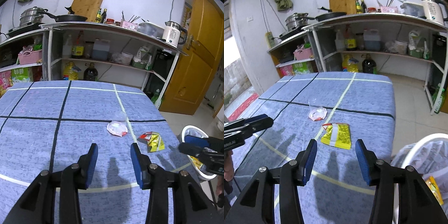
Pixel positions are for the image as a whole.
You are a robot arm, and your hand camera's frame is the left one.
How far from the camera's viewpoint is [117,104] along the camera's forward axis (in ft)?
1.034

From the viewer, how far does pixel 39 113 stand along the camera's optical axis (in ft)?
0.725

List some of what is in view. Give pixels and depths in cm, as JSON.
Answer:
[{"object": "blue checked tablecloth", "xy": [37, 138], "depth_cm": 16.9}]

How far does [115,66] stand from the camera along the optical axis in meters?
1.141

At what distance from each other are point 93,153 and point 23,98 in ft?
1.036

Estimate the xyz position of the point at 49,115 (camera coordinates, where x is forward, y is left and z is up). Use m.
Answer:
(0.224, 0.152, -0.006)

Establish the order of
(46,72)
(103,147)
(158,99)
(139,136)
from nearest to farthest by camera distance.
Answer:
(103,147) < (139,136) < (46,72) < (158,99)

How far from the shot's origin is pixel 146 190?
0.444 ft

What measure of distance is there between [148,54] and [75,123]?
1.064 meters

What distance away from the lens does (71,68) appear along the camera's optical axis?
95.3cm

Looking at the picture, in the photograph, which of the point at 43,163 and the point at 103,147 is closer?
the point at 43,163

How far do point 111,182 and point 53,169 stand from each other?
9.7 centimetres

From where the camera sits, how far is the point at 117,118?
266 millimetres

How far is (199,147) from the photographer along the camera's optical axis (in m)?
0.116

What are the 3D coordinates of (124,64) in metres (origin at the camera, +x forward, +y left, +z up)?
(0.980, -0.122, 0.474)

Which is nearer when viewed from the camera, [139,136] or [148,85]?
[139,136]

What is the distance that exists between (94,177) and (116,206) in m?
0.059

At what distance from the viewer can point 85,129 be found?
217 mm
